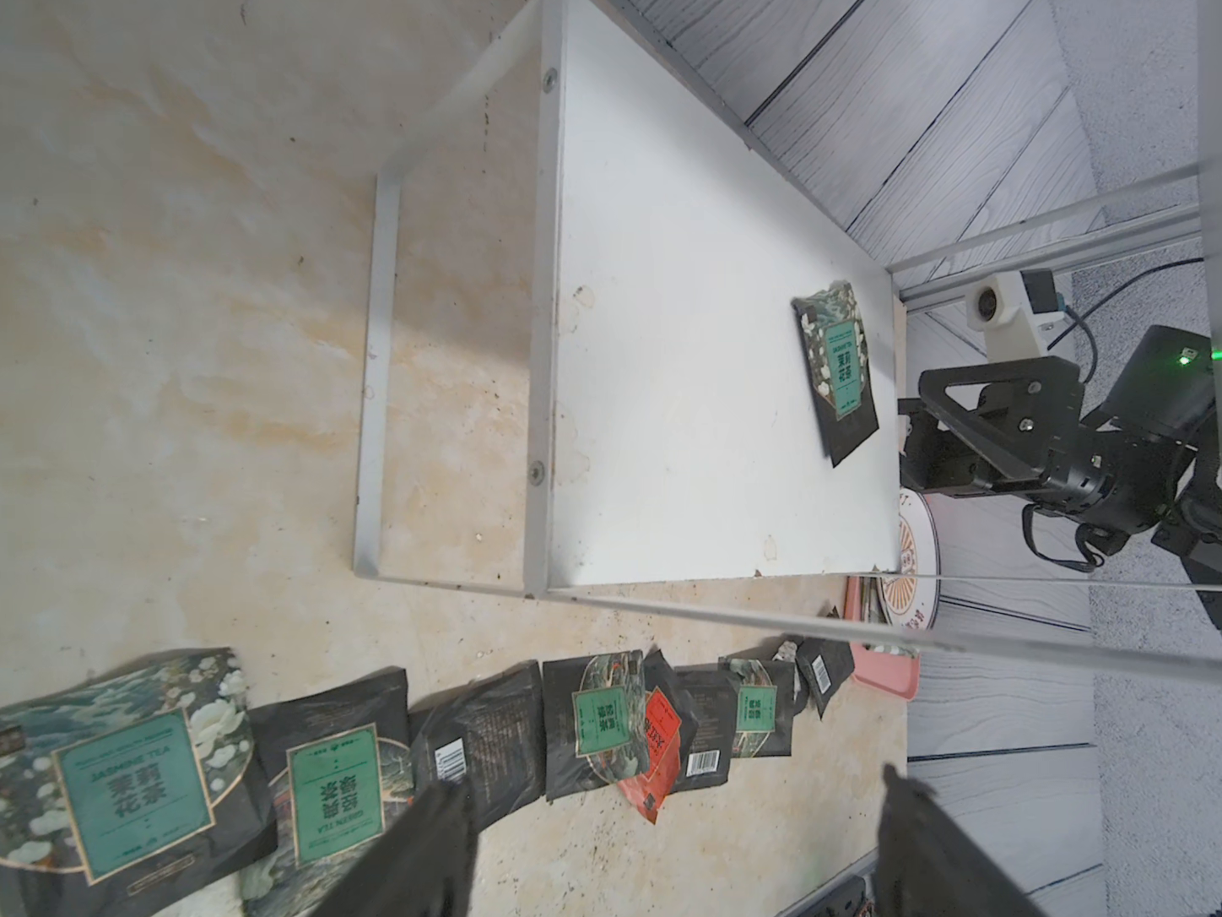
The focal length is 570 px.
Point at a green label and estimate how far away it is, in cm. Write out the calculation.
Pixel: (132, 783)
Opposite edges: (114, 731), (156, 851)
Apparent size = √((156 - 114)² + (851 - 731)²) = 127 px
Physical size ≈ 4.9 cm
Depth = focal length · physical size / apparent size = 570 · 4.9 / 127 = 22.0 cm
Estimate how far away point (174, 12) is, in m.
0.246
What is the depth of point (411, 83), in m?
0.321
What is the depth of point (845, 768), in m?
0.637
